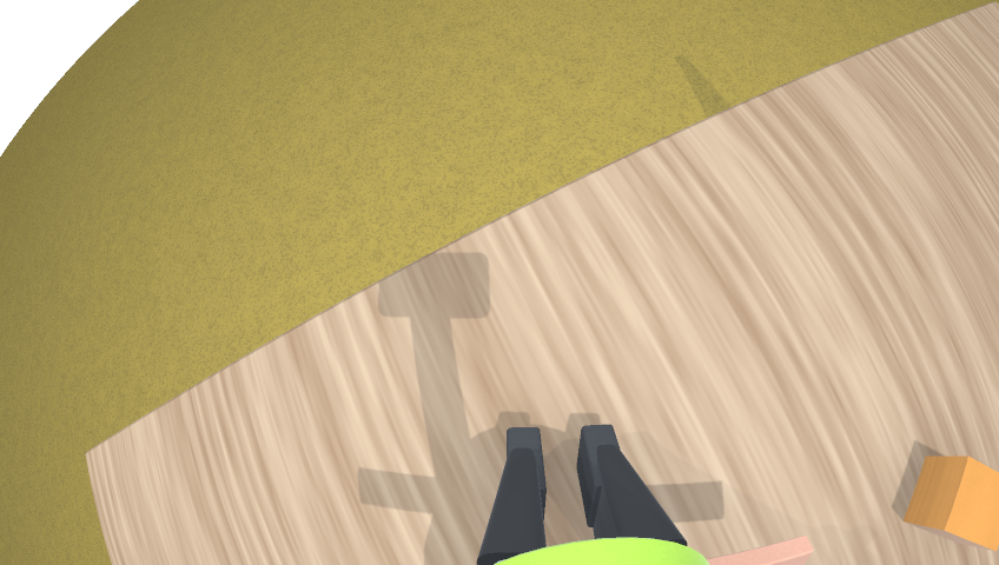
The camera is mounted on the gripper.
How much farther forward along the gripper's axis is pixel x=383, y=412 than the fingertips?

2.2 cm

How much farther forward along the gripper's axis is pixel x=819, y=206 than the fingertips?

4.5 cm

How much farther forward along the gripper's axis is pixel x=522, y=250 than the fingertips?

5.3 cm

